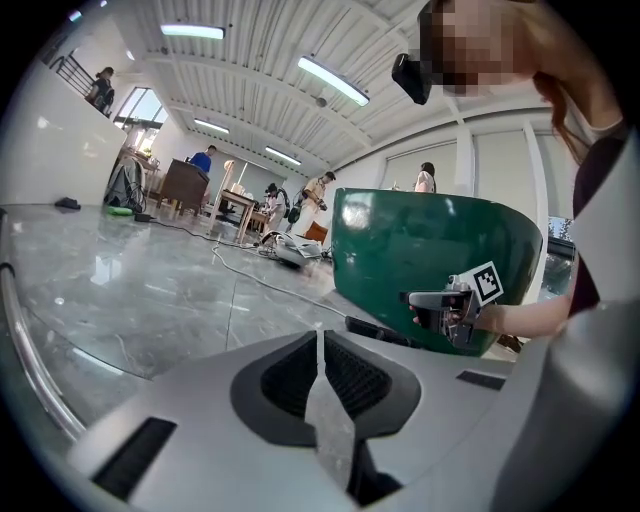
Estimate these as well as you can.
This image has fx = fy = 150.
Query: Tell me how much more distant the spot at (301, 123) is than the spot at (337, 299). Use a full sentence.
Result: The depth gap between the spot at (337, 299) and the farther spot at (301, 123) is 2270 millimetres.
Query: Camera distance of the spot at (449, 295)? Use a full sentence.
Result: From where the picture was taken, the spot at (449, 295) is about 193 millimetres away.
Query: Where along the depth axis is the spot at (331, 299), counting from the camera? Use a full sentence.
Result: The estimated depth of the spot at (331, 299) from the camera is 689 millimetres.
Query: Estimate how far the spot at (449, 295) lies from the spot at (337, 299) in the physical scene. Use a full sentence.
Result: From the spot at (337, 299) to the spot at (449, 295) it is 557 millimetres.
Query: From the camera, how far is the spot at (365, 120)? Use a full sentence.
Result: The spot at (365, 120) sits 2335 millimetres from the camera.
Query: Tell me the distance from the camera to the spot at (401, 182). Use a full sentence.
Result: The picture puts the spot at (401, 182) at a depth of 2409 millimetres.
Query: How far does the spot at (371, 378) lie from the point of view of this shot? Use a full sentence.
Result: The z-distance from the camera to the spot at (371, 378) is 66 millimetres.
